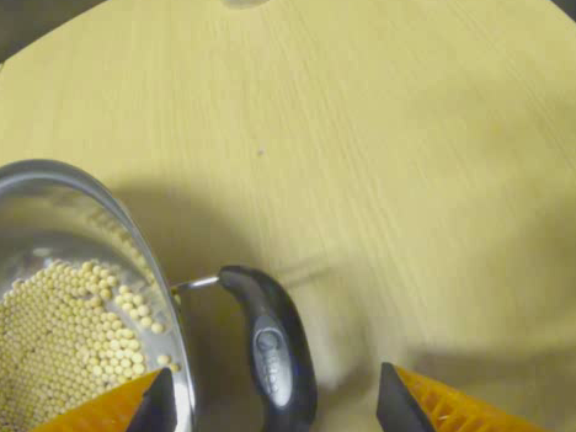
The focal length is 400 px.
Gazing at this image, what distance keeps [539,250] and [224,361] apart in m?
0.190

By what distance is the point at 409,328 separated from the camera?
0.628 ft

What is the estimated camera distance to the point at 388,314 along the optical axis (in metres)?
0.197

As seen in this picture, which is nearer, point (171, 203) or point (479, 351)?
point (479, 351)

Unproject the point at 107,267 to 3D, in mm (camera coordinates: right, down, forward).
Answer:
(-125, 41, 253)

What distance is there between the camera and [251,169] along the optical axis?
0.837 ft

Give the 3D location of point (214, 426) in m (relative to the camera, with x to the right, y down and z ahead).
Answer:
(-0.041, 0.137, 0.196)

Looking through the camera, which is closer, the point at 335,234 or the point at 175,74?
the point at 335,234

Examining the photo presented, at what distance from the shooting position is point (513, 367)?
0.167 m

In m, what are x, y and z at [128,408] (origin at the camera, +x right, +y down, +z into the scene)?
(-0.051, 0.071, 0.108)

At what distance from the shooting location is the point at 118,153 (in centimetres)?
29.7

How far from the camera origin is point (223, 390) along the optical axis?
203 mm

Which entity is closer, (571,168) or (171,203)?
(571,168)

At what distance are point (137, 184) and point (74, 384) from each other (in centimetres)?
17.4

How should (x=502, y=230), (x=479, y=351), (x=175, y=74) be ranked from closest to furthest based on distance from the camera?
(x=479, y=351) → (x=502, y=230) → (x=175, y=74)

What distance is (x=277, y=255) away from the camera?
227 mm

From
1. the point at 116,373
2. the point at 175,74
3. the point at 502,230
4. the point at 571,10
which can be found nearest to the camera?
the point at 502,230

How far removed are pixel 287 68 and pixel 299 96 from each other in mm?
36

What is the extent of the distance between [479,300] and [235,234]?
0.147 meters

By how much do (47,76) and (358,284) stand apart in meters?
0.447

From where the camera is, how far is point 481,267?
7.58 inches

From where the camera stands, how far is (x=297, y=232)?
0.229 m

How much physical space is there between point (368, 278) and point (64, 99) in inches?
14.38
